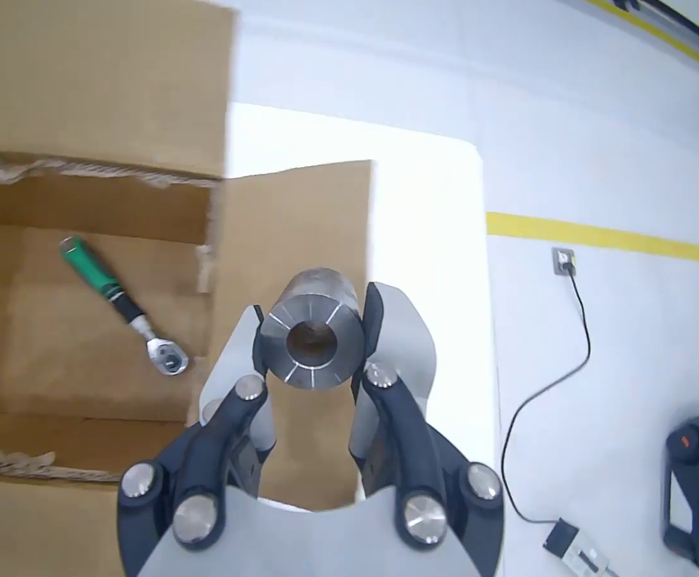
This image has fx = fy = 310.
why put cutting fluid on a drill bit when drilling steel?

It cools and lubricates the cutting edges so the bit lasts longer and cuts cleaner.

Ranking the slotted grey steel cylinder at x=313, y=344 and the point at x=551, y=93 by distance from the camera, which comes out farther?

The point at x=551, y=93.

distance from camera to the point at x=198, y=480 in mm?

Depth: 61 mm.

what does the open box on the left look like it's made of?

It looks like brown corrugated cardboard.

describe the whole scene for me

A two-fingered gripper holds a metal cylinder with a central hole over a white table. On the left is an open cardboard box with a green-handled ratchet inside. To the right is a pale floor with a yellow line, a socket and a black cable.

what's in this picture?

A gripper is holding a hollow metal cylinder above a white table, next to an open box with a ratchet in it.

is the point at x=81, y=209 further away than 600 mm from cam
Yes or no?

No

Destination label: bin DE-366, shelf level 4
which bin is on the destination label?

Bin DE-366

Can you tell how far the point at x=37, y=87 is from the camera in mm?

I'd estimate 190 mm.

